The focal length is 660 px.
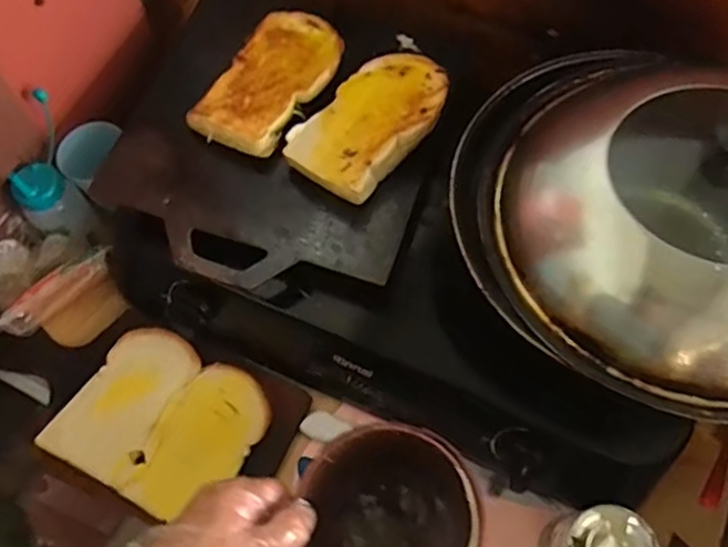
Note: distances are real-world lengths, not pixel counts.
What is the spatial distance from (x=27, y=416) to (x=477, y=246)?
0.584 metres

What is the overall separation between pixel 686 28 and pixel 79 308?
2.194 ft

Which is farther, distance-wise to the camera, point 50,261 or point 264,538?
point 50,261

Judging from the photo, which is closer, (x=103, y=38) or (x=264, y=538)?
(x=264, y=538)

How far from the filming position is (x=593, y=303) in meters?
0.527

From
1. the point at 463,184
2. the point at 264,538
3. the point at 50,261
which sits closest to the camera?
the point at 264,538

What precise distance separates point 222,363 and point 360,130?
272mm

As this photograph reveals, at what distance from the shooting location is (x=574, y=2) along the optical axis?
0.651 meters

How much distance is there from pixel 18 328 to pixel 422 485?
409 millimetres

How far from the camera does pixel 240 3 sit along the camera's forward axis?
80.3 cm

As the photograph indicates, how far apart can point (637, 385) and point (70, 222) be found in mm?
552

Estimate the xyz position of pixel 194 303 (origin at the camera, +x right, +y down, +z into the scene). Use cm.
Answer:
(-16.8, 3.0, 65.3)

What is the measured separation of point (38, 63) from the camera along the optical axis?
0.618 m

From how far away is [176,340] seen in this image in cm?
67.7

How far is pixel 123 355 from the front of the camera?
67.0 cm

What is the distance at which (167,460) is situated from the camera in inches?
24.91

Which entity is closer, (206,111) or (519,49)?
(206,111)

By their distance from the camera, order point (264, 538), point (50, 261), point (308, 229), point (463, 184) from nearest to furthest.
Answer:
point (264, 538) < point (463, 184) < point (308, 229) < point (50, 261)

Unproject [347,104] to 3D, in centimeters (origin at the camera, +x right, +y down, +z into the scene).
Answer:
(-1.5, -15.6, 60.9)

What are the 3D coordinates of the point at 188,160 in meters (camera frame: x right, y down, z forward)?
(-0.170, -0.110, 0.639)

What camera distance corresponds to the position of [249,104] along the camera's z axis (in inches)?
24.41

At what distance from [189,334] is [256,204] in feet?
0.485

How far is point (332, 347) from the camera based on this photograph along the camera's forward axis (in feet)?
2.253
